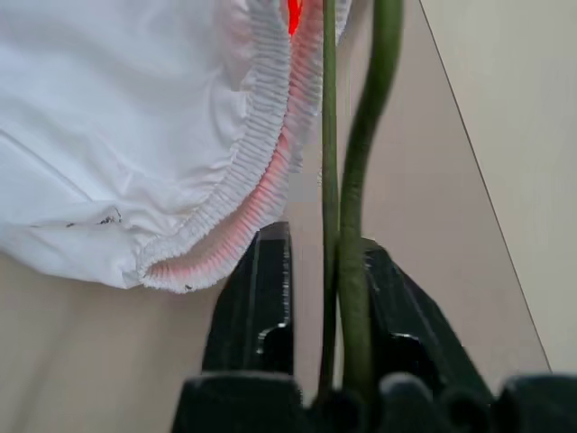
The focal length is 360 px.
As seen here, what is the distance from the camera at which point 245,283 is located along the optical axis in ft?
0.222

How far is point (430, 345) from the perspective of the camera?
0.198ft

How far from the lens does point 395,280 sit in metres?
0.070

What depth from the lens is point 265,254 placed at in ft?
0.239

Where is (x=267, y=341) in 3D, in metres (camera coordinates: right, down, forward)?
(-0.003, 0.021, 0.059)

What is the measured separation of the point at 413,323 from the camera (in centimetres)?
6.3

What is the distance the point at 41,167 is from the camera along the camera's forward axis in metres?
0.161

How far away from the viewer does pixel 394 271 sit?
7.2 cm

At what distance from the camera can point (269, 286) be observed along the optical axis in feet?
0.217

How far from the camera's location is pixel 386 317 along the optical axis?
0.207 ft
